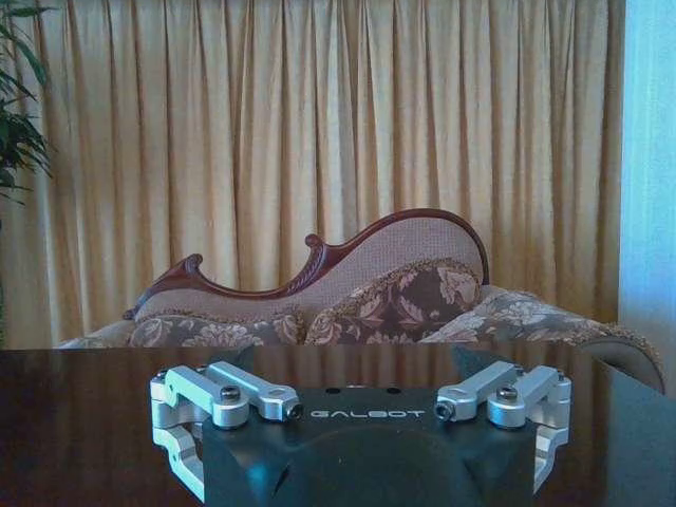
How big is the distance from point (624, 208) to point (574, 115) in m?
0.736

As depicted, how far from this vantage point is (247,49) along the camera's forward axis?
2.388 m

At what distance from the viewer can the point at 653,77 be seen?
1.820 metres

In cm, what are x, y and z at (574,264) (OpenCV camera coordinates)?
(146.8, 5.3, 250.4)

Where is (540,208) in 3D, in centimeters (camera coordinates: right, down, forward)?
(123.1, -28.2, 244.7)

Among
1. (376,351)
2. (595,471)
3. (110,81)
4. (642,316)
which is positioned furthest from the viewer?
(110,81)

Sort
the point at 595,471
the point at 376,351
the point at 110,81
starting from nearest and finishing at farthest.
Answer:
the point at 595,471
the point at 376,351
the point at 110,81

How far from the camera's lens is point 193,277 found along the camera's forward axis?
1.940 meters

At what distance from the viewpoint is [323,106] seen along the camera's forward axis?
2.397 m

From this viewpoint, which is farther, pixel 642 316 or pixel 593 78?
pixel 593 78

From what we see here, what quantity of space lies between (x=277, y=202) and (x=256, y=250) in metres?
0.318

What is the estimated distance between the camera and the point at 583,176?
2.464 metres

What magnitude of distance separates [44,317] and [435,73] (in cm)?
275.1

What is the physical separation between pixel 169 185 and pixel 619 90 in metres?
2.682

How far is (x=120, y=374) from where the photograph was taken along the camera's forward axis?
2.076 ft

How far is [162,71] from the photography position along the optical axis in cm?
239.1

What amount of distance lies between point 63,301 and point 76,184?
708 millimetres

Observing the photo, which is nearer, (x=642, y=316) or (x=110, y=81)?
(x=642, y=316)

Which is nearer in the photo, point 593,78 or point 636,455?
point 636,455

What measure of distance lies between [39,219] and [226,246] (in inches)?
44.11

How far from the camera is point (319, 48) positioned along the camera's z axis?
237.6 cm

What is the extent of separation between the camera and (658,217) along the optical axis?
1.799 metres

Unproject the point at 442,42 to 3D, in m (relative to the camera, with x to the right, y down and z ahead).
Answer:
(0.637, -1.251, 2.405)
